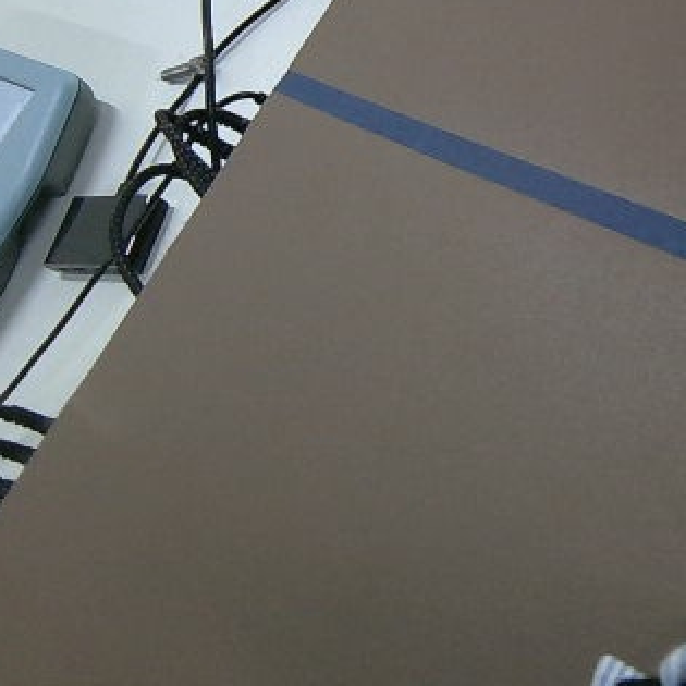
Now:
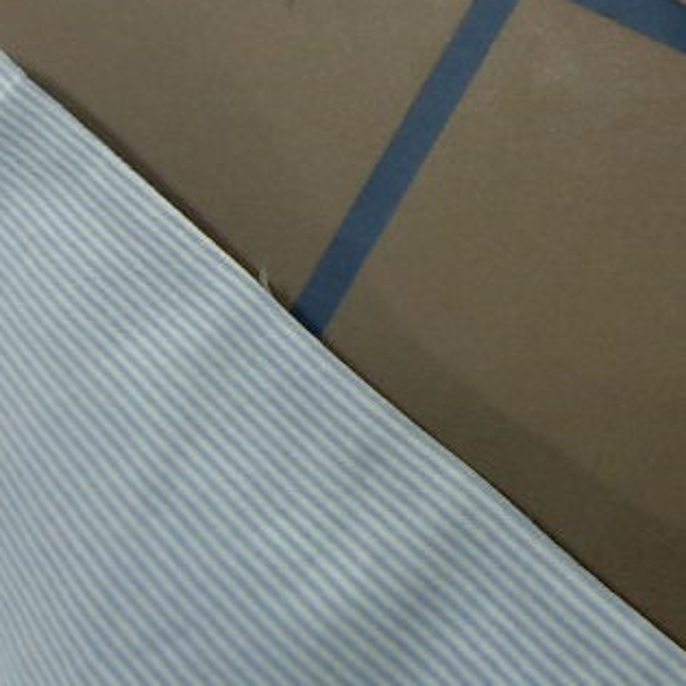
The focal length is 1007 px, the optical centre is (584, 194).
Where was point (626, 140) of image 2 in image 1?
out of view
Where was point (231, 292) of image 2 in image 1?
out of view
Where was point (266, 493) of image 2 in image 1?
out of view
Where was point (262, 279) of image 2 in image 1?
out of view
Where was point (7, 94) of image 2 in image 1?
out of view
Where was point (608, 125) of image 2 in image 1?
out of view
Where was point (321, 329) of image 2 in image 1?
out of view
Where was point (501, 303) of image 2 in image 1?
out of view
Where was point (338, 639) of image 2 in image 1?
out of view
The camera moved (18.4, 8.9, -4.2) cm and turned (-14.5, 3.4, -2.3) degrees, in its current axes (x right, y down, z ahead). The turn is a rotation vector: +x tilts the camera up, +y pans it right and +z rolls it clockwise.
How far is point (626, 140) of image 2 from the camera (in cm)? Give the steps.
Match in image 1: out of view, so can't triangulate
Estimated depth ≈ 19.7 cm
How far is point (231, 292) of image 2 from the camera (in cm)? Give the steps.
Match in image 1: out of view, so can't triangulate
Estimated depth ≈ 22.1 cm
